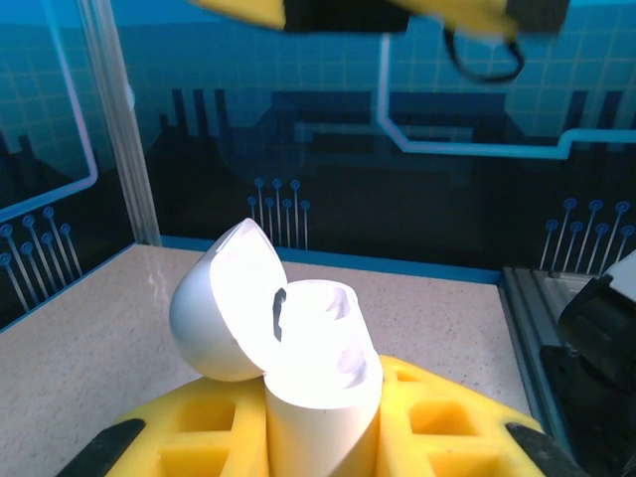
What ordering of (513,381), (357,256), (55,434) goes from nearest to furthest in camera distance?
(55,434)
(513,381)
(357,256)

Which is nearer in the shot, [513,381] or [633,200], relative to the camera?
[513,381]

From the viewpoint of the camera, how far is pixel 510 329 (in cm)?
53.9

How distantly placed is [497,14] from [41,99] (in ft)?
2.370

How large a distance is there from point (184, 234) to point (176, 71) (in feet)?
1.090

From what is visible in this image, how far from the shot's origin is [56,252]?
0.658 metres

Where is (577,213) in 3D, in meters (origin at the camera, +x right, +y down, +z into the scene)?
(0.419, -0.040, 0.617)

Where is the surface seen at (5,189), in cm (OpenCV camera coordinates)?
(-46.4, -7.2, 56.8)

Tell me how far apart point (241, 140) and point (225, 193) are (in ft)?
0.383

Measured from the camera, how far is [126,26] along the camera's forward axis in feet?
2.219

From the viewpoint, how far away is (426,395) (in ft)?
0.225

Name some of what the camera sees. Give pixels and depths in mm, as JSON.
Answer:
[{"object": "back walls", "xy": [398, 198], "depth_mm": 685}, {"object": "open glossy white case", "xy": [318, 368], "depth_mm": 68}]

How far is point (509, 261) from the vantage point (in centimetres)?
68.0

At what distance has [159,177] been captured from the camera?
31.44 inches

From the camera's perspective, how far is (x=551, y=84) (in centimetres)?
55.6

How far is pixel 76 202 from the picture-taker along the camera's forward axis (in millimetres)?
687

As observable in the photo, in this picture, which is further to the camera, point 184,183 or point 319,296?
point 184,183

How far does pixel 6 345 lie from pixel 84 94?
431 millimetres
